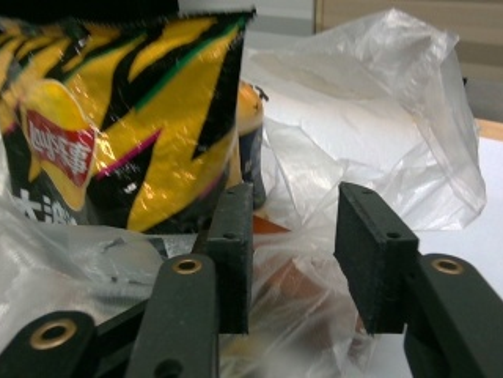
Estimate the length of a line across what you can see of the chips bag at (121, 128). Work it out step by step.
Real size: about 7.7 cm
Edge pixels: (121, 27), (121, 227)
Size in pixels = 227 - 27 = 200 px
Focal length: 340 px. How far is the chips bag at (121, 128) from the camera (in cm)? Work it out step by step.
Depth = focal length * real size / size in pixels = 340 * 7.7 / 200 = 13.1 cm
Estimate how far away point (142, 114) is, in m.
0.119
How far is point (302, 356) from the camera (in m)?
0.219
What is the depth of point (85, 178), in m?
0.135
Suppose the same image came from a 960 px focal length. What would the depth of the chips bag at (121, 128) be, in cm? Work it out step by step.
Depth = focal length * real size / size in pixels = 960 * 7.7 / 200 = 37.0 cm
